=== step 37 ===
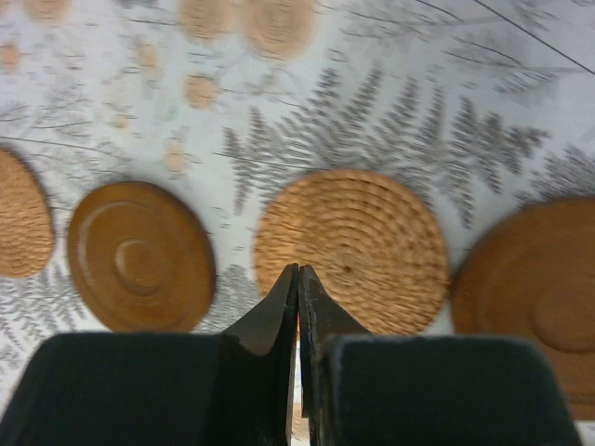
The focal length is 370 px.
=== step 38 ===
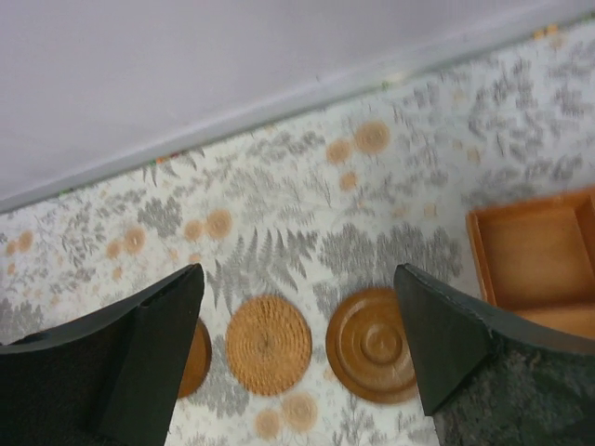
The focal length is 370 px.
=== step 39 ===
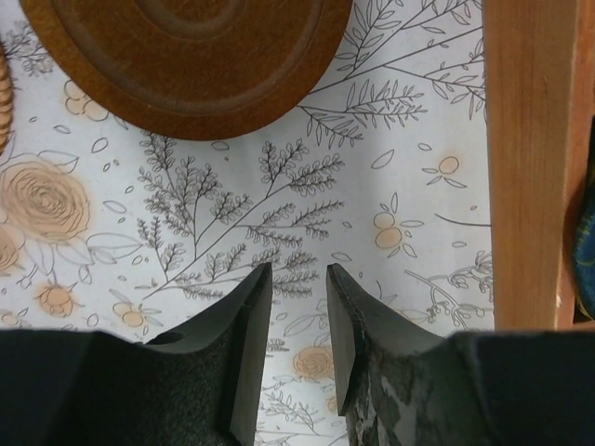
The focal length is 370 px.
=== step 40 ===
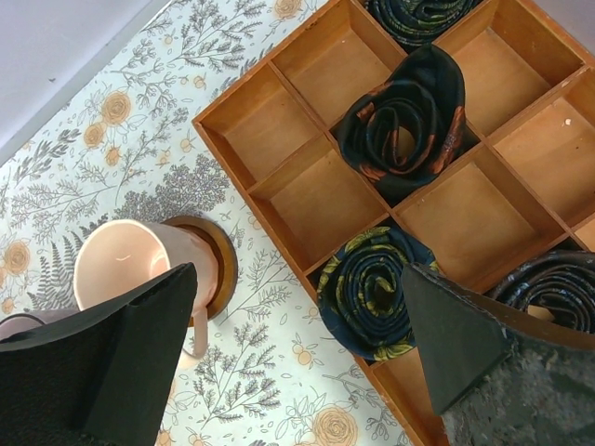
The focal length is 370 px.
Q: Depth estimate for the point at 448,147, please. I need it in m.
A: That's 0.243 m.
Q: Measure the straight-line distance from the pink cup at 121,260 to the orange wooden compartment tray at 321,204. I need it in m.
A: The distance is about 0.185 m.
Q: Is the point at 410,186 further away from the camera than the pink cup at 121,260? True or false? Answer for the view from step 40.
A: false
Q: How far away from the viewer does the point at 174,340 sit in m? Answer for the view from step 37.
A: That's 0.034 m.
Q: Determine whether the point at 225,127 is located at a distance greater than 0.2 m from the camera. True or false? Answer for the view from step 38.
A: true
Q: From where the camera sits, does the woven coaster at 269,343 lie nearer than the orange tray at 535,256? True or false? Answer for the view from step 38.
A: false
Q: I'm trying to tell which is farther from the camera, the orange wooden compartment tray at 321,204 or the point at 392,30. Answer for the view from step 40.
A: The orange wooden compartment tray at 321,204 is more distant.
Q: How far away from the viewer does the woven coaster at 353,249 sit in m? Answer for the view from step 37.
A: About 0.192 m from the camera.
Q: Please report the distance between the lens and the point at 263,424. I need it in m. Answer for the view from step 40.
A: Roughly 0.332 m from the viewpoint.
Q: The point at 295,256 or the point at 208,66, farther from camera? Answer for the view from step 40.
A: The more distant is the point at 208,66.
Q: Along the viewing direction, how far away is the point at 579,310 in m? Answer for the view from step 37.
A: The camera is 0.164 m from the point at 579,310.
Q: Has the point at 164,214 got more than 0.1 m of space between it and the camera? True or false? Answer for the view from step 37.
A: true
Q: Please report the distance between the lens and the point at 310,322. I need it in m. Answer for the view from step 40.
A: 0.329 m from the camera.
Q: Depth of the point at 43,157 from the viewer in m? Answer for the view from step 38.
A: The point at 43,157 sits about 0.542 m away.
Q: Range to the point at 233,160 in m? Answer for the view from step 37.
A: 0.204 m from the camera.
